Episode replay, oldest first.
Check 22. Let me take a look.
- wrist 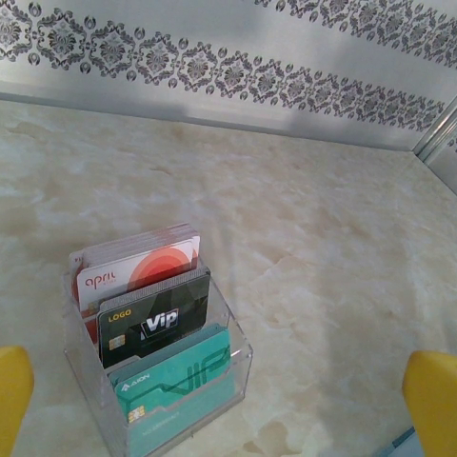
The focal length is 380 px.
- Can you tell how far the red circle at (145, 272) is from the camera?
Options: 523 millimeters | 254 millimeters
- 254 millimeters
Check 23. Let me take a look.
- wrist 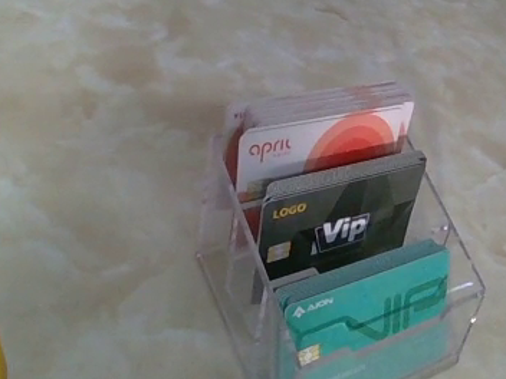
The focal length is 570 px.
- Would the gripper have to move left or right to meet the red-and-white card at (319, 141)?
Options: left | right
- right
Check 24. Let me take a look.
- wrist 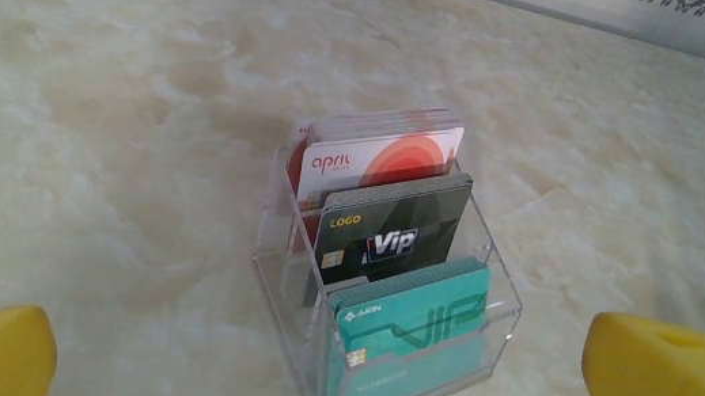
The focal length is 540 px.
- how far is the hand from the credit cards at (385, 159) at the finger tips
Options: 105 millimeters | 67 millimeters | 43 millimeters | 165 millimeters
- 165 millimeters
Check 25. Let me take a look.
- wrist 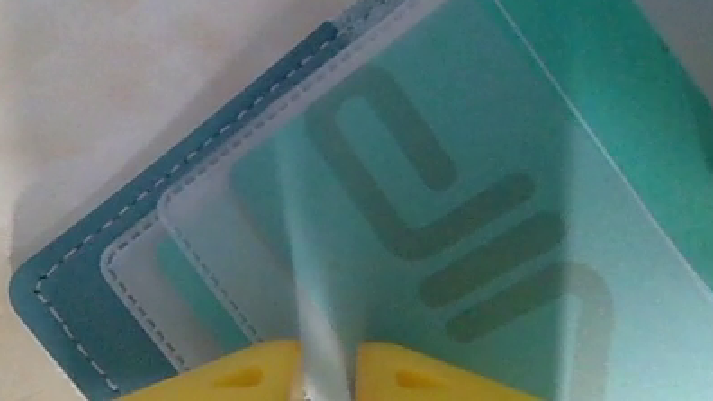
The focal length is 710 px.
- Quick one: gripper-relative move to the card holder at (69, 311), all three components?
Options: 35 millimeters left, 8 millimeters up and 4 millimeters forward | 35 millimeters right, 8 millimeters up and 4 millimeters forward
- 35 millimeters left, 8 millimeters up and 4 millimeters forward
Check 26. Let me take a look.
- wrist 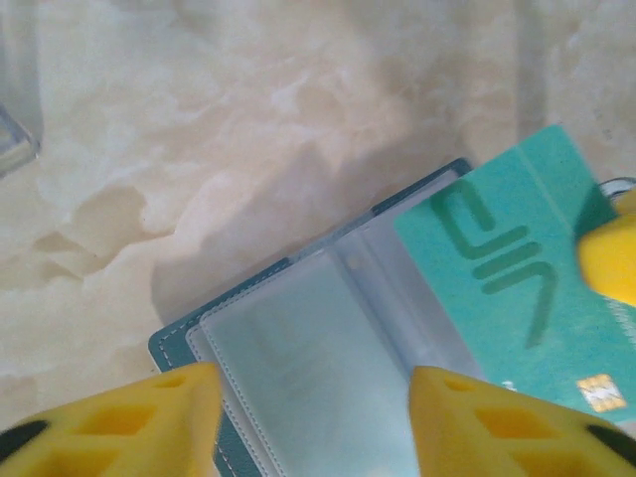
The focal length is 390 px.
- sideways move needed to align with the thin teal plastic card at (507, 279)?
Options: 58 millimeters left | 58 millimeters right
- 58 millimeters right
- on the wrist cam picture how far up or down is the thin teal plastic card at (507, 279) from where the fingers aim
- 11 millimeters up
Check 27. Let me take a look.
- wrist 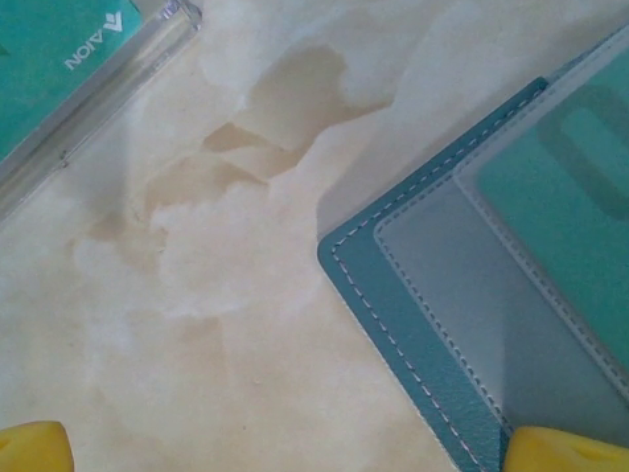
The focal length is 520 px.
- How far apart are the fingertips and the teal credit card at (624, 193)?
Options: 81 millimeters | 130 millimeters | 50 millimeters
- 81 millimeters
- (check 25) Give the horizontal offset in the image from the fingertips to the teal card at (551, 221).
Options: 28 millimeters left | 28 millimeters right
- 28 millimeters right
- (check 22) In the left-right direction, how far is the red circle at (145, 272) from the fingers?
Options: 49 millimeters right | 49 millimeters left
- 49 millimeters left
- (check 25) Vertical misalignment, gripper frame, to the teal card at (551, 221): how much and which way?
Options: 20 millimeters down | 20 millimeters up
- 20 millimeters up
